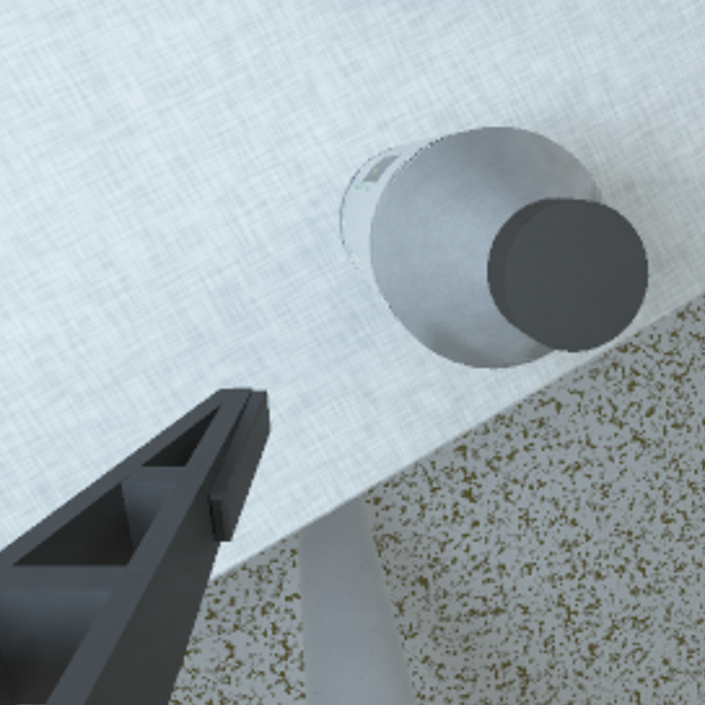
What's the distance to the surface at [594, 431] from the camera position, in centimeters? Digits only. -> 125.5
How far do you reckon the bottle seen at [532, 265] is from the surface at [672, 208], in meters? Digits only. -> 0.231
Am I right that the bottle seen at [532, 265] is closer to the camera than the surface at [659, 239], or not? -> Yep.
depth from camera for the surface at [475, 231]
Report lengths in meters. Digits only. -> 0.177
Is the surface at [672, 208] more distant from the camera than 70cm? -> Nope.
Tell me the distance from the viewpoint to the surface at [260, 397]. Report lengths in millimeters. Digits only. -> 122
